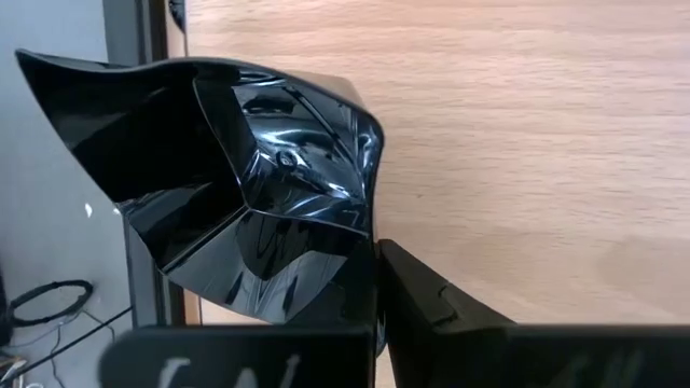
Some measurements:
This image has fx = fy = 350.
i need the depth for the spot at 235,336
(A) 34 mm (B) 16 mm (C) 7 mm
A

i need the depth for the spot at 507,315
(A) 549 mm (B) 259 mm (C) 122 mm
C

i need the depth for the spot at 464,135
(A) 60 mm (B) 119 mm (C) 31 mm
B

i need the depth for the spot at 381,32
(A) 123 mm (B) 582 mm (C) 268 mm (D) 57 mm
A

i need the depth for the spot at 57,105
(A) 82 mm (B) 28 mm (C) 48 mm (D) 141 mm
A

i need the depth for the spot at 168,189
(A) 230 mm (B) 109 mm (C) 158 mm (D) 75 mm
B

